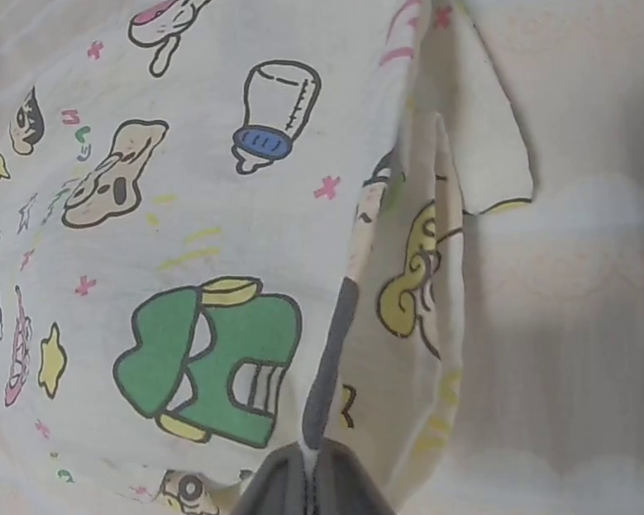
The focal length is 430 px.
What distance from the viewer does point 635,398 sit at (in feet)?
0.317

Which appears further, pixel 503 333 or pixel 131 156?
pixel 131 156

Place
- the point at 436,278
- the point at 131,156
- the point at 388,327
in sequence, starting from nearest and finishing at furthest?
1. the point at 388,327
2. the point at 436,278
3. the point at 131,156

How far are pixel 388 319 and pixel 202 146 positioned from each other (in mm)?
78

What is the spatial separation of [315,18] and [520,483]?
0.143 meters

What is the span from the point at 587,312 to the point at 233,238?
97mm

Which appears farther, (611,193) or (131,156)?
(131,156)

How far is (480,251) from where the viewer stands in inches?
4.78

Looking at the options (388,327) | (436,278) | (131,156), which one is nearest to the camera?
(388,327)

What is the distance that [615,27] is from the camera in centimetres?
10.6

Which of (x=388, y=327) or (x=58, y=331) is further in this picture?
(x=58, y=331)

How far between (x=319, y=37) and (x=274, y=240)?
2.34 inches

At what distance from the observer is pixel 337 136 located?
4.27 inches

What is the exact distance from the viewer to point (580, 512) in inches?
3.85

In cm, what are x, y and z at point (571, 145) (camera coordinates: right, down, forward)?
(7.3, -3.1, 11.2)

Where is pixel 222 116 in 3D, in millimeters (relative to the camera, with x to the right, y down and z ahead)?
(-31, -43, 126)

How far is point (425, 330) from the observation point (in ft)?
0.332

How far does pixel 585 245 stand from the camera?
108 millimetres

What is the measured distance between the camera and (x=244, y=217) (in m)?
0.114

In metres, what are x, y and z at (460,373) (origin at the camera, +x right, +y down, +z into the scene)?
(0.039, 0.032, 0.116)

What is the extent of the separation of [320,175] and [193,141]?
0.155ft

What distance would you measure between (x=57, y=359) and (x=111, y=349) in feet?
0.082

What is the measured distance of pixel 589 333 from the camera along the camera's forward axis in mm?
105
